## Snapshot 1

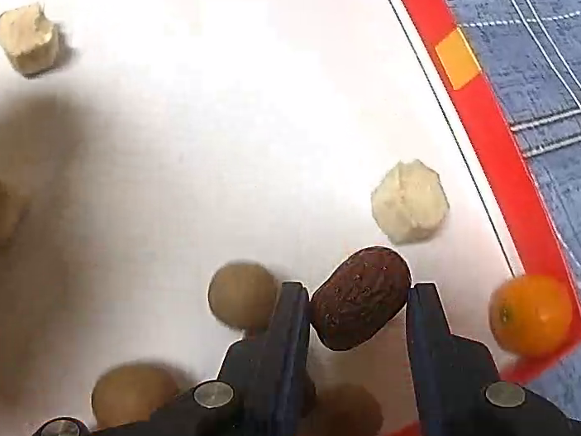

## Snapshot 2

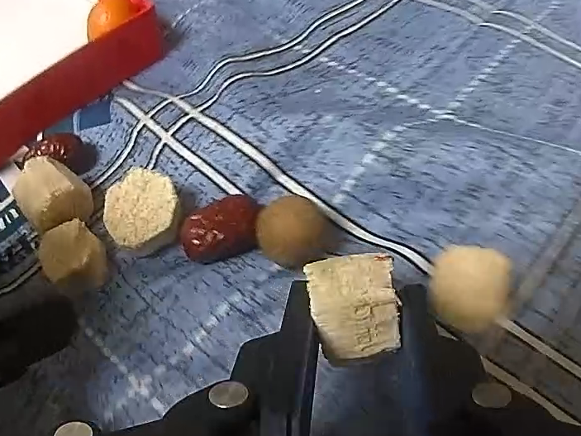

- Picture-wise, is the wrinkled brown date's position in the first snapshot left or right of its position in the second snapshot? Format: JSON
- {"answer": "right"}
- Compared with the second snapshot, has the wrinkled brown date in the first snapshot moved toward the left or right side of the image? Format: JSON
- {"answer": "right"}
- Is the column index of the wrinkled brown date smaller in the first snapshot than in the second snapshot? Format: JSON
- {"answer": "no"}
